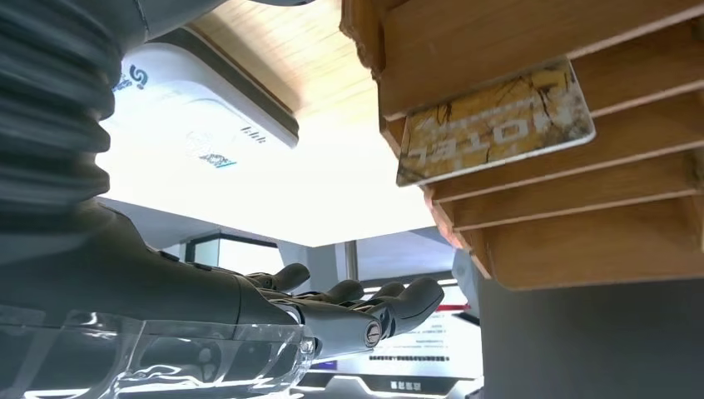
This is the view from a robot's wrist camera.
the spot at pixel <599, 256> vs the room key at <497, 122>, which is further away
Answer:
The farther one is the spot at pixel <599, 256>.
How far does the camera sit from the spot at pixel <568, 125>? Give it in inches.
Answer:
About 3.4 inches from the camera.
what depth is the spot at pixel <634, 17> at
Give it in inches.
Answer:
3.7 inches, roughly.
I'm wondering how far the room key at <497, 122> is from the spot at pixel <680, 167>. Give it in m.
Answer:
The distance is about 0.094 metres.
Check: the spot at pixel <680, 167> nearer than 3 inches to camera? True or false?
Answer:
False.
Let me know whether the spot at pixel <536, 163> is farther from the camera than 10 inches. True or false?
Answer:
False.
